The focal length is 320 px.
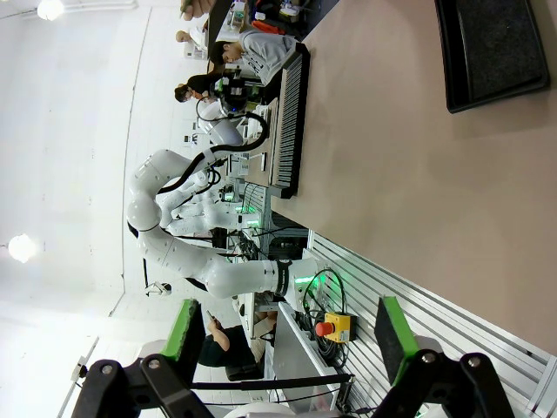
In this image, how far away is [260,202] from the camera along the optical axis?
2.287 metres

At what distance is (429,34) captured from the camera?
0.355 meters

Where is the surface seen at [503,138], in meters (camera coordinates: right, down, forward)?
(0.227, -0.079, 0.255)

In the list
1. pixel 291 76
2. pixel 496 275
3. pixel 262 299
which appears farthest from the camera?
pixel 262 299

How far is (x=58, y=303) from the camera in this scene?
416.5 cm

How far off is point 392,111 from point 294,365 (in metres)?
0.982

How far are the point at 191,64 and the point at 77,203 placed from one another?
3043 millimetres

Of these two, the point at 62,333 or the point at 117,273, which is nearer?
the point at 62,333

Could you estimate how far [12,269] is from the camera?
14.349 feet

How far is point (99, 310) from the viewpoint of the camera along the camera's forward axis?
4383mm

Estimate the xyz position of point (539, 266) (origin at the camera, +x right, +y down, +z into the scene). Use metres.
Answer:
(0.231, 0.044, 0.208)

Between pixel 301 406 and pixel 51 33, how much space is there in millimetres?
6427

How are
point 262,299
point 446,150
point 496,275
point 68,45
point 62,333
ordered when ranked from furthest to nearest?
point 68,45, point 62,333, point 262,299, point 446,150, point 496,275

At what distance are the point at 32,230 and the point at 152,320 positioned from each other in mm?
2849

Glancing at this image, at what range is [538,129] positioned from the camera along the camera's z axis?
210 mm

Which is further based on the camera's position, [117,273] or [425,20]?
[117,273]

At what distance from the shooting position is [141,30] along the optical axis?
424.8 cm

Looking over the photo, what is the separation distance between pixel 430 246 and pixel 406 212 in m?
0.073

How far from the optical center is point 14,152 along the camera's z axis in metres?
4.072

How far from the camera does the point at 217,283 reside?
978 mm

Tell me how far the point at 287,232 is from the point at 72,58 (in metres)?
4.961

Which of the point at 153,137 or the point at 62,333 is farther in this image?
the point at 153,137

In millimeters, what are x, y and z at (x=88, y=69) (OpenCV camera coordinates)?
(-3237, -2493, 4170)
